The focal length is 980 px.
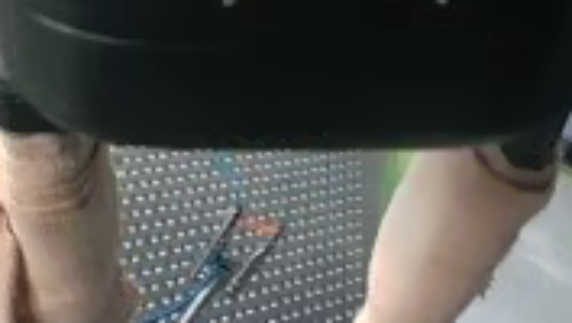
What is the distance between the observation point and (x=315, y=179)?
0.951 m

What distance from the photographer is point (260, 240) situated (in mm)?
826

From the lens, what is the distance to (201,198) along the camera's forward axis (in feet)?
2.743

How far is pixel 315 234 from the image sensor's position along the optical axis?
884 millimetres

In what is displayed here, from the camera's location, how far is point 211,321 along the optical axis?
73.2cm

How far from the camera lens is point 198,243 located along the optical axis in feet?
2.594

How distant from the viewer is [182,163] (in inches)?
33.89
